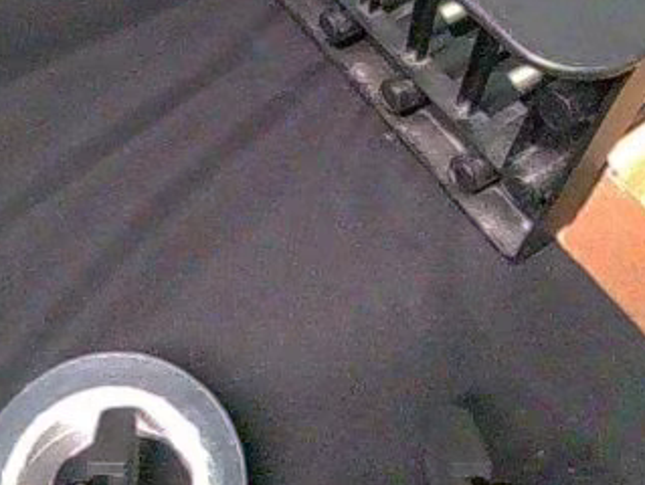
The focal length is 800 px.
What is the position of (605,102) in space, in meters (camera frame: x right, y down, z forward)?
(0.054, -0.027, 0.155)

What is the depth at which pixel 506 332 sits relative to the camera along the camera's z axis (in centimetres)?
21.0

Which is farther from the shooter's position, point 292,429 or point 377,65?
point 377,65

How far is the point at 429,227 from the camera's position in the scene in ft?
0.734

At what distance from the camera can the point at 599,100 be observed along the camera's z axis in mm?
157

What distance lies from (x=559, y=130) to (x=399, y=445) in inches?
3.25

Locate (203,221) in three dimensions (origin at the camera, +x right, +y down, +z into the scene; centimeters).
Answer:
(-3.4, -0.6, 22.3)

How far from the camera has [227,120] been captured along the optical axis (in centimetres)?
24.0

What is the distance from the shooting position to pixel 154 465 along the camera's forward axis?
19.0 centimetres

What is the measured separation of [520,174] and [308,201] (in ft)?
0.197

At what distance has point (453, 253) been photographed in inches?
8.67

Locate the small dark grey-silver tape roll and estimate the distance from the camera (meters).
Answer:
(209, 451), 0.169 meters

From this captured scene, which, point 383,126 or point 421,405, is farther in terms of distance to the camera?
point 383,126

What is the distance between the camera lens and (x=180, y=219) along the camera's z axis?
0.223 metres

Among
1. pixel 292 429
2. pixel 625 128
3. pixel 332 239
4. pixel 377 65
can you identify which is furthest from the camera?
pixel 377 65

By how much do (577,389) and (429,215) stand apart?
0.059 m

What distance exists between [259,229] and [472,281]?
59 mm

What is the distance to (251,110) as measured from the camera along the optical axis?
0.793 feet
